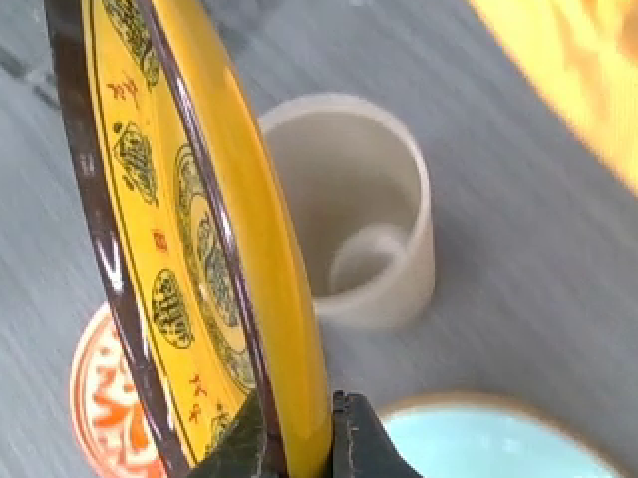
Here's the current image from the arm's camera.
Query: The point at 202,249 and the point at 491,301: which of them is farther from the lens? Reply in plain English.
Result: My answer is the point at 491,301.
Query: The point at 164,439 and the point at 52,317: which of them is farther from the lens? Reply in plain English.
Result: My answer is the point at 52,317.
Query: The point at 337,58 and the point at 637,132: which of them is farther from the lens? Reply in plain English.
Result: My answer is the point at 337,58.
Query: Depth estimate for the point at 34,327, please. Measure in cm. Reply in plain English.
Result: Looks like 47.4 centimeters.
Query: Find the real distance, not the image one, between the point at 637,132 and the point at 34,327. Measure in cm. Reply in plain English.
Result: About 35.9 centimeters apart.
